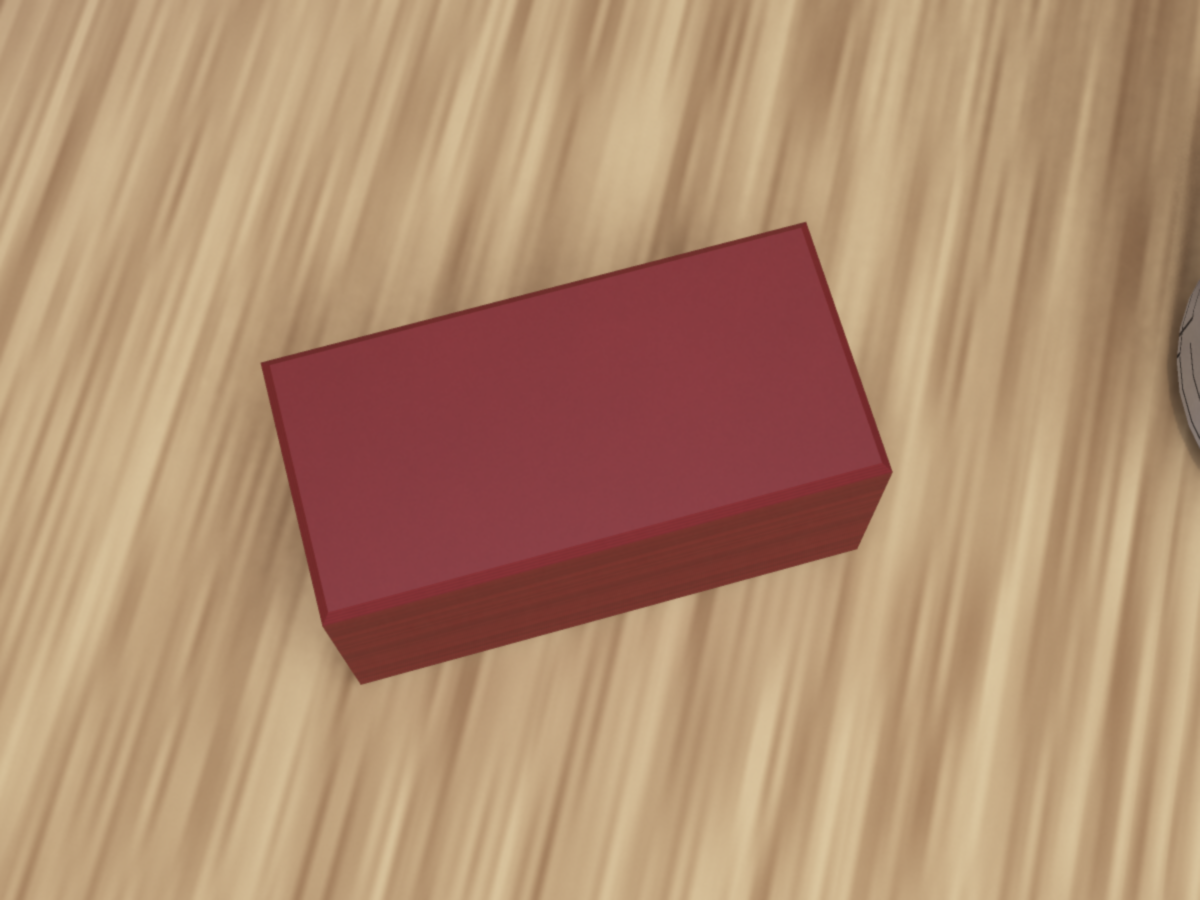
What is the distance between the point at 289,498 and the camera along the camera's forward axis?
0.952ft

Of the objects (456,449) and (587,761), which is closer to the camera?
(456,449)

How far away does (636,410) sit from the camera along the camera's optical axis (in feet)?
0.822

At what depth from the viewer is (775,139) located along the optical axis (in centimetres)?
31.0

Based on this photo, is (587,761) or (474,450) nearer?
(474,450)

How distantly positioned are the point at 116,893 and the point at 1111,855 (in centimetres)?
14.6

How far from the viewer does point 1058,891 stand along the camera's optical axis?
0.886 ft

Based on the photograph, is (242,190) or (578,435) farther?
(242,190)

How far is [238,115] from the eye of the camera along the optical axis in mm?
312

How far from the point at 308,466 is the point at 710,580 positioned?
0.066 m

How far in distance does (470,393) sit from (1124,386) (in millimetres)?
110

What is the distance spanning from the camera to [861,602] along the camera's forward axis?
284mm

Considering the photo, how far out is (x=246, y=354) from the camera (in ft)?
0.977

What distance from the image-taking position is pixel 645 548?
250 millimetres

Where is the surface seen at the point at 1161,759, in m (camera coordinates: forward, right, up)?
(0.276, 0.084, -0.046)

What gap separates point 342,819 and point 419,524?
0.181 ft

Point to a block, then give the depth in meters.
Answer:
[576,452], 0.249 meters

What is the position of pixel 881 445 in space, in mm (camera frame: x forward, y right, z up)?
(250, 38, 1)
